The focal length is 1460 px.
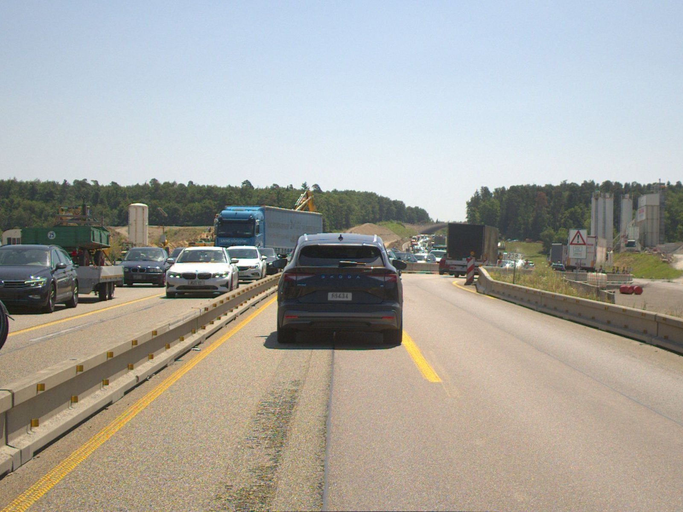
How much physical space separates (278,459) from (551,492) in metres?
2.01

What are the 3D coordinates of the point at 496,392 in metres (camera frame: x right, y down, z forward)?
(1.60, 1.40, 15.07)

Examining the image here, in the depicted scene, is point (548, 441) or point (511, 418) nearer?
point (548, 441)

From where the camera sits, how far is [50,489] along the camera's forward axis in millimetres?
8933

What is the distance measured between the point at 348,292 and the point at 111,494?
36.6 ft

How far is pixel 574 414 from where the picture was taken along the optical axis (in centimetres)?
1314

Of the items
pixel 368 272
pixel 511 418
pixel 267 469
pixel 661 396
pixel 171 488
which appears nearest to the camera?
pixel 171 488

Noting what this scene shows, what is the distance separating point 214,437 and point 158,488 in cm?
240

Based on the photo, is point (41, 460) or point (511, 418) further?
point (511, 418)

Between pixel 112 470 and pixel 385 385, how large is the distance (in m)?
5.98

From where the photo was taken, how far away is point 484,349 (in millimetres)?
21029

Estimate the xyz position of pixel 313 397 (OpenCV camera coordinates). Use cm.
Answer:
(-27, 135, 1402)

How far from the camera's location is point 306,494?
8.72 metres

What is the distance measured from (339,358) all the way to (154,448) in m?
8.12

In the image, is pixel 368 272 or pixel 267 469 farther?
pixel 368 272

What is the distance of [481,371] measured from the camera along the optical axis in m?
17.3

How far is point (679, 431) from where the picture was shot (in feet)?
39.6

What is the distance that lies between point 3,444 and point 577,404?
638 centimetres

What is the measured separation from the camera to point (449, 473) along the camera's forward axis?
9.58 meters

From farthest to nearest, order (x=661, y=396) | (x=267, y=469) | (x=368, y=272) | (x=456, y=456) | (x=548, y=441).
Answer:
(x=368, y=272) → (x=661, y=396) → (x=548, y=441) → (x=456, y=456) → (x=267, y=469)

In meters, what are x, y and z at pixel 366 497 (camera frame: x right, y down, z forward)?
(0.15, 1.41, 8.59)

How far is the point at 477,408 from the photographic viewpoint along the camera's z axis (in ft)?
44.0

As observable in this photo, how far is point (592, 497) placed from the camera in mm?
8873
